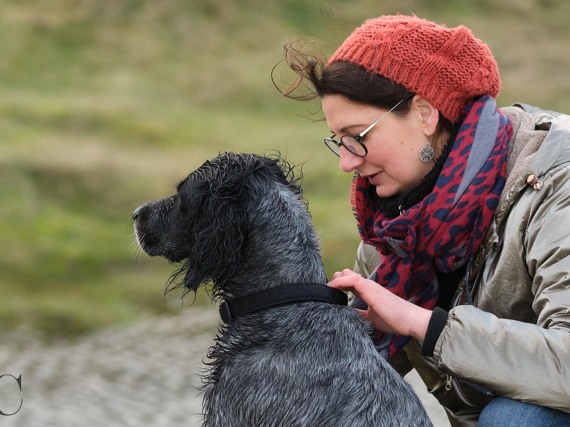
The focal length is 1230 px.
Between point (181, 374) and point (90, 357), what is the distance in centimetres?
120

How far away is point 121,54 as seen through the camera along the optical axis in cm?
2395

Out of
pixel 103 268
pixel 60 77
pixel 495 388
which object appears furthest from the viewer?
pixel 60 77

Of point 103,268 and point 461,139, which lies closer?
point 461,139

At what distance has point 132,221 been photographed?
1760cm

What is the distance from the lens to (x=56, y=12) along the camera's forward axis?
24.4m

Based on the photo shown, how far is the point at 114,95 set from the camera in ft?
73.3

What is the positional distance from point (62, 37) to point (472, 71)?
19564mm

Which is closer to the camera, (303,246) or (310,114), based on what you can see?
(303,246)

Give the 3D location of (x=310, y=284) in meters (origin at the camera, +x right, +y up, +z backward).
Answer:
(0.10, -0.27, -4.67)

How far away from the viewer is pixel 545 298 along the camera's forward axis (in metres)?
4.25

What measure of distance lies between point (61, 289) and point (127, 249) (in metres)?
1.70

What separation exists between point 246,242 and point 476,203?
940mm

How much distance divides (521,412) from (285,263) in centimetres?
109

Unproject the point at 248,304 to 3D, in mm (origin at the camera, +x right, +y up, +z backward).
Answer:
(-141, -351, -4739)

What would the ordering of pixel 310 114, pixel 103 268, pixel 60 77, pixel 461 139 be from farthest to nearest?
1. pixel 60 77
2. pixel 103 268
3. pixel 310 114
4. pixel 461 139

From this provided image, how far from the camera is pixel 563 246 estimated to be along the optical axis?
4.25 meters

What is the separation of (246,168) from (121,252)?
39.1 feet

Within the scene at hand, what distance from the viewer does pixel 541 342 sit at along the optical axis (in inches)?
159

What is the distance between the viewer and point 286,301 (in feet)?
15.2

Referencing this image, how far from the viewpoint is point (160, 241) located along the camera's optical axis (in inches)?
205

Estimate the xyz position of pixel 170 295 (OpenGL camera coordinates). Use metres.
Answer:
(-1.40, -1.00, -15.06)
